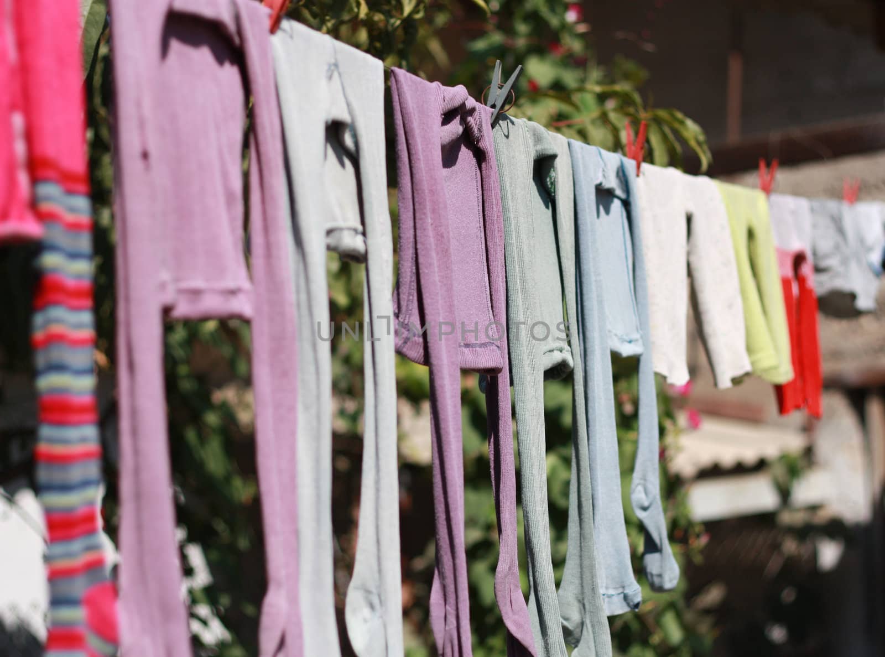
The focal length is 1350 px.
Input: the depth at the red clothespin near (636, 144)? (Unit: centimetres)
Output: 155.3
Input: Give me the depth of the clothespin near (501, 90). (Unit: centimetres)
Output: 136.1
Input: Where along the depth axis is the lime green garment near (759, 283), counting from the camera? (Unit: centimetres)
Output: 170.7
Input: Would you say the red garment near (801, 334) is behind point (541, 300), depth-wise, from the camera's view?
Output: Yes.
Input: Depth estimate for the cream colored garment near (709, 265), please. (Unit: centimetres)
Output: 162.1
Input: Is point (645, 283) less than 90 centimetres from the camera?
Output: No.
